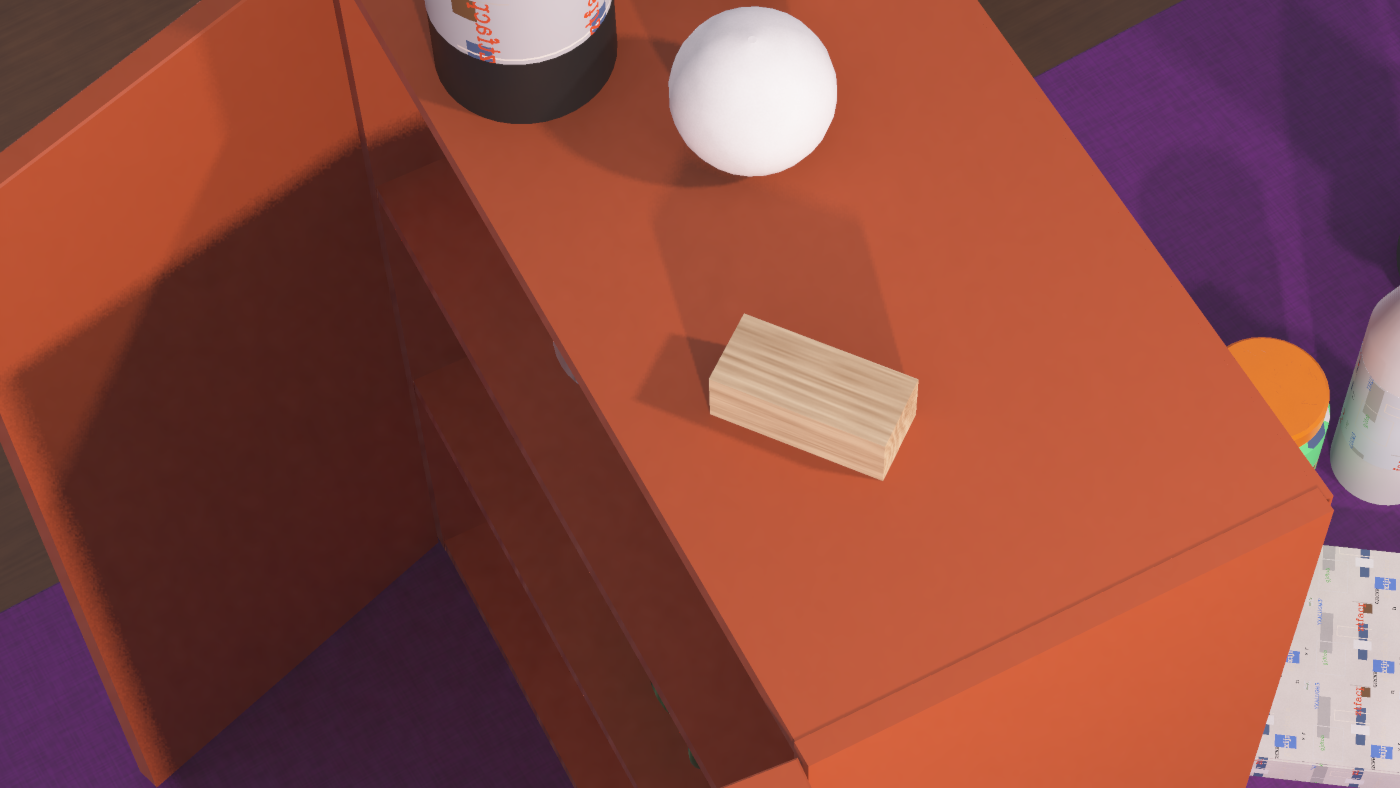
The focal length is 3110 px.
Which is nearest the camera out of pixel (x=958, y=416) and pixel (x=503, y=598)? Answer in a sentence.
Pretty sure it's pixel (x=958, y=416).
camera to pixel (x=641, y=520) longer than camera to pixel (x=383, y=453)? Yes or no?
no
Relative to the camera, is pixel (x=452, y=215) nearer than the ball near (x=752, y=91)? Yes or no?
no
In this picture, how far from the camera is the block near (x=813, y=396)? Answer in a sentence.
The camera is 3.8 ft from the block near (x=813, y=396).
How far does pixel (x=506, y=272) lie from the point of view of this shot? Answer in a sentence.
It's 4.7 ft away.
